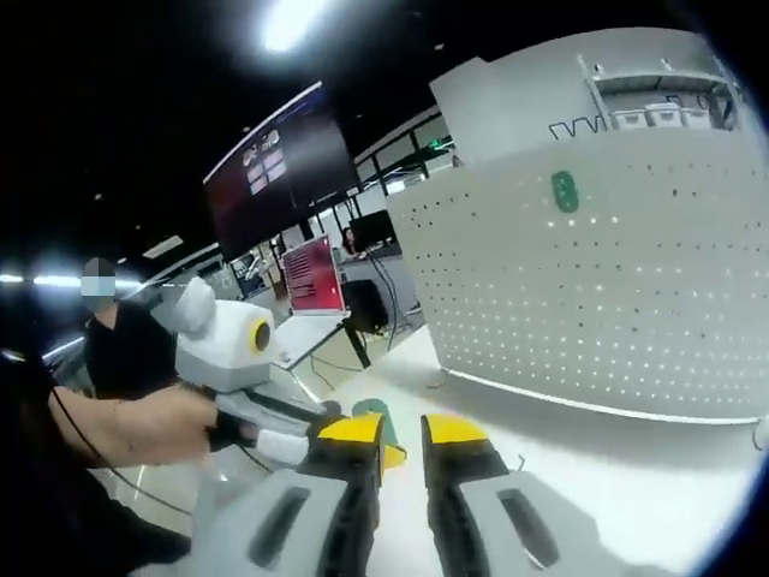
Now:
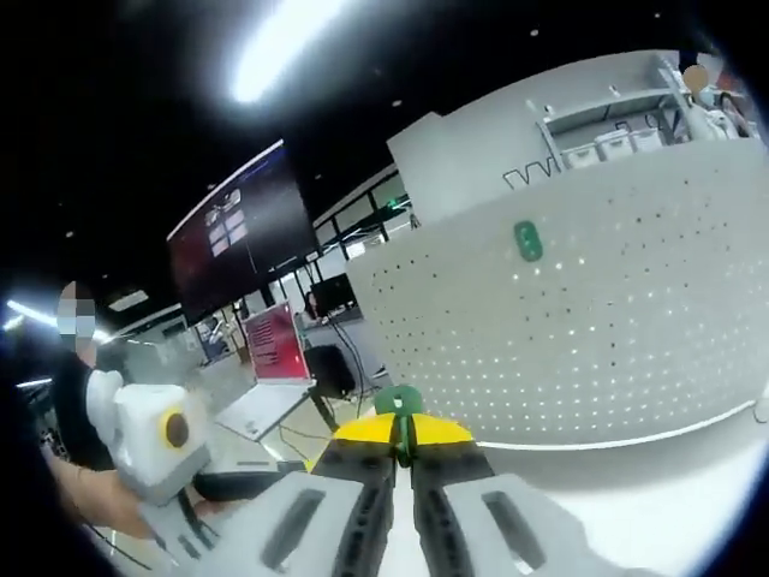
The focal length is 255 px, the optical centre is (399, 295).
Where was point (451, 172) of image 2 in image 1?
[496, 117]
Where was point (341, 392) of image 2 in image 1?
[375, 327]
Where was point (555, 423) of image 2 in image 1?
[573, 379]
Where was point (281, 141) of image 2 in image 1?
[319, 82]
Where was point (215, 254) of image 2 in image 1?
[254, 192]
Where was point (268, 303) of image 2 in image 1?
[307, 237]
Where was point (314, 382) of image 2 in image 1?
[348, 314]
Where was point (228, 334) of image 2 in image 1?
[265, 270]
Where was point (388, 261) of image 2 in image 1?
[427, 198]
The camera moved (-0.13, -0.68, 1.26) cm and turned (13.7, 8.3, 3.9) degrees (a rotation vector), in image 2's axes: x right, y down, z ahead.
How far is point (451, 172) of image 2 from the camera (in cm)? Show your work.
In image 1: (496, 117)
Lens distortion: too large to triangulate
Depth ≈ 253.9 cm
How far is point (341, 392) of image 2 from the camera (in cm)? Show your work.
In image 1: (375, 327)
Lens distortion: small
Without the rotation = (375, 327) rotated by (-13.7, -8.3, -3.9) degrees = (339, 397)
Shift in y = 397 − 392 = 5 px, too small to triangulate
Depth ≈ 246.7 cm
